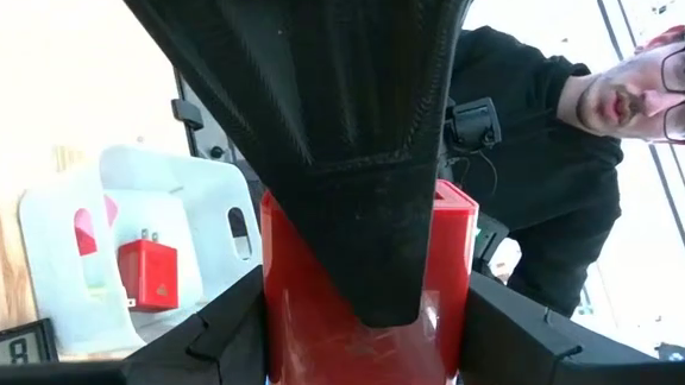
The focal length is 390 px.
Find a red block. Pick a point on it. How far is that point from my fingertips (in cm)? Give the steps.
Where the fingertips would meet: pixel (355, 276), depth ≈ 11.0 cm
Red block: pixel (145, 257), depth ≈ 31.9 cm
Ahead = object depth - fingertip depth = 31.9 - 11.0 = 20.9 cm
Right of the fingertips ≈ -15.4 cm
Down from the fingertips ≈ 2.1 cm
Distance = √(ahead² + right² + down²) = √(20.9² + (-15.4)² + 2.1²) = 26.0 cm
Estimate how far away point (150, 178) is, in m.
0.348
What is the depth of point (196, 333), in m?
0.067
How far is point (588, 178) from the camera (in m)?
0.607
